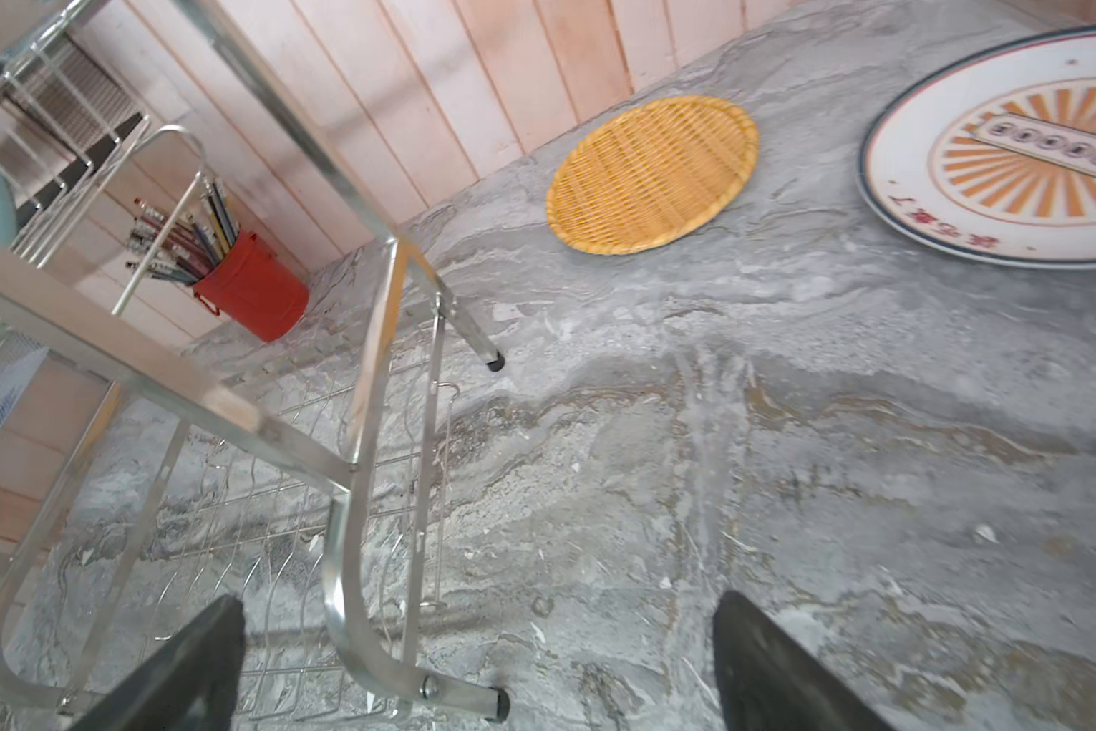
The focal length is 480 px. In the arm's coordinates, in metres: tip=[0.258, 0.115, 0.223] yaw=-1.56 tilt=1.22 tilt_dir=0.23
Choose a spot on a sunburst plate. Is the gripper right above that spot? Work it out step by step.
Sunburst plate: pixel (1041, 147)
Where the gripper would land: (691, 710)
Gap right in the image ≈ 0.274 m
Gap up in the image ≈ 0.245 m
Image right, in the arm's axes = (cos(yaw), sin(yaw)) = (cos(-1.56), sin(-1.56)) = (0.011, -1.000)
Image up, in the arm's axes = (-sin(yaw), cos(yaw)) = (1.000, 0.011)
Move = gap right × image right + gap up × image up = 0.274 × (0.011, -1.000) + 0.245 × (1.000, 0.011) = (0.248, -0.271) m
Goal = tip + move = (0.258, 0.115) + (0.248, -0.271) = (0.506, -0.156) m
Length of the move = √(0.248² + (-0.271)²) = 0.367 m
Lined up (within 0.02 m)? 0.367 ≥ 0.02, so no
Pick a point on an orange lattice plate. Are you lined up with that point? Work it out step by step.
Orange lattice plate: pixel (651, 174)
Where the gripper would land: (691, 710)
Gap right in the image ≈ 0.073 m (measured in the arm's xy plane; from this camera angle, the point appears left of the landing spot)
Gap up in the image ≈ 0.370 m
Image right, in the arm's axes = (cos(yaw), sin(yaw)) = (cos(-1.56), sin(-1.56)) = (0.011, -1.000)
Image up, in the arm's axes = (-sin(yaw), cos(yaw)) = (1.000, 0.011)
Move = gap right × image right + gap up × image up = 0.073 × (0.011, -1.000) + 0.370 × (1.000, 0.011) = (0.371, -0.069) m
Goal = tip + move = (0.258, 0.115) + (0.371, -0.069) = (0.629, 0.046) m
Length of the move = √(0.371² + (-0.069)²) = 0.377 m
Lined up (within 0.02 m)? 0.377 ≥ 0.02, so no
